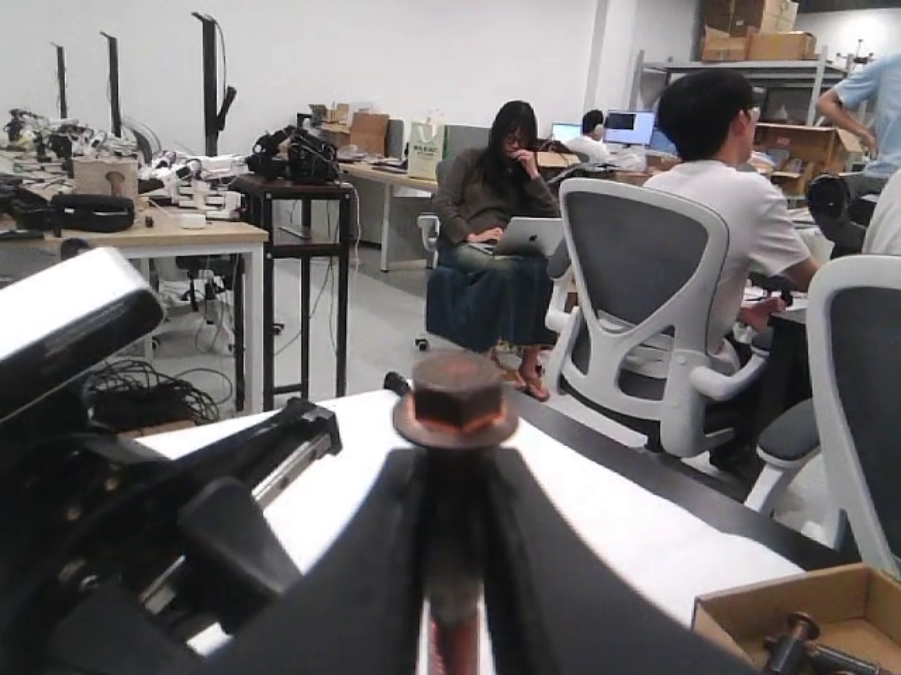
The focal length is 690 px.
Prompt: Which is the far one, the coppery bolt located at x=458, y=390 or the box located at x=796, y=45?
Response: the box

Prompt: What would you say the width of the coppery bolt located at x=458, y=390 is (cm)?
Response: Roughly 1.4 cm.

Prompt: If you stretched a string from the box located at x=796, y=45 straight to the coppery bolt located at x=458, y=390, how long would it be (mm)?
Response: They're about 6173 mm apart.

